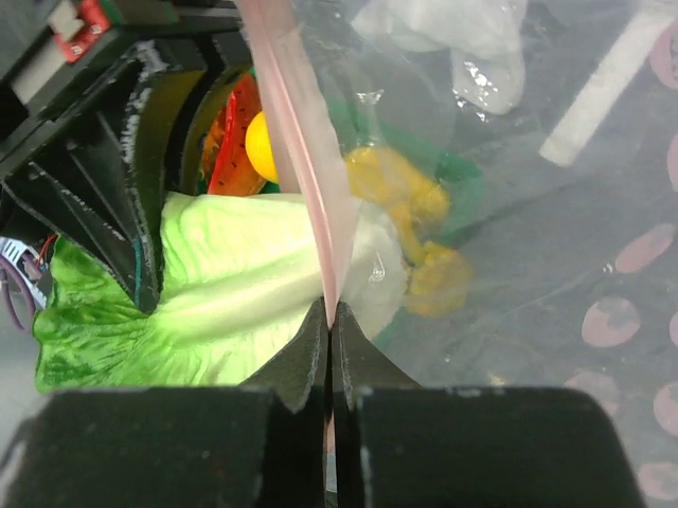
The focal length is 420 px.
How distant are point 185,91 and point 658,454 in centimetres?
40.0

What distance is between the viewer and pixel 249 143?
40.0 centimetres

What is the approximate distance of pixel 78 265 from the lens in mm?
196

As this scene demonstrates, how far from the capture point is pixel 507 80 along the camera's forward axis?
1.310 ft

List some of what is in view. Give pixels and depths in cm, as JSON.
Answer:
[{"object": "lettuce", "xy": [228, 286], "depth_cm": 16.1}, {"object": "zip-top bag", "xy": [551, 265], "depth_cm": 36.0}]

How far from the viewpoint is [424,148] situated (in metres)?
0.388

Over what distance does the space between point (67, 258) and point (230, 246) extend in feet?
0.315

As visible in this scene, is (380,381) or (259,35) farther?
(259,35)

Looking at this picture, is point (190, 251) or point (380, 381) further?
point (190, 251)

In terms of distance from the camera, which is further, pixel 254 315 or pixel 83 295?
pixel 83 295

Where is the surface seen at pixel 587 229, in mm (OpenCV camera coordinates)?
(217, -22, 356)

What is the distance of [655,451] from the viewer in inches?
12.33

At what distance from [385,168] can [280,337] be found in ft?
0.785

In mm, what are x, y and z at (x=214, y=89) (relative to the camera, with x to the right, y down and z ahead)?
(-44, -60, 149)

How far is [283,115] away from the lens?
0.131m

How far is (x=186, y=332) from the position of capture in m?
0.169

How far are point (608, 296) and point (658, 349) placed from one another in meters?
0.052

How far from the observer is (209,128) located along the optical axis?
6.69 inches
